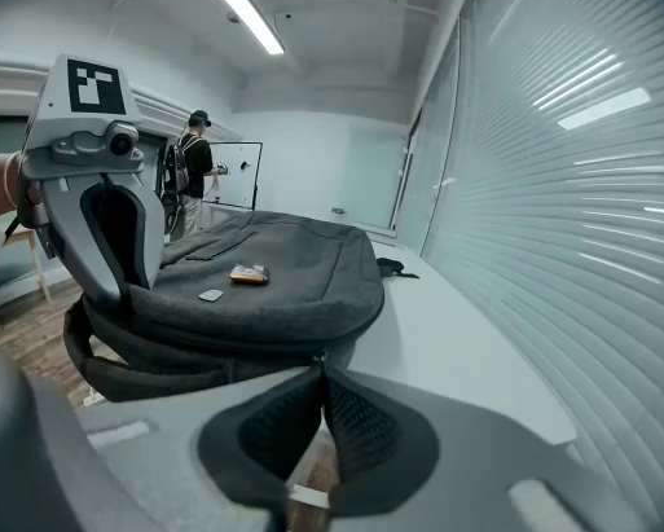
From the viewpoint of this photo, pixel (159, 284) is 0.172 metres away.
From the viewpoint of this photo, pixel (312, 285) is 0.228 metres away.
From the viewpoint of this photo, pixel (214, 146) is 2.388 metres away.
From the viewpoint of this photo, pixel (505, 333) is 0.288 metres away.
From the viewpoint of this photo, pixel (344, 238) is 0.412 metres away.
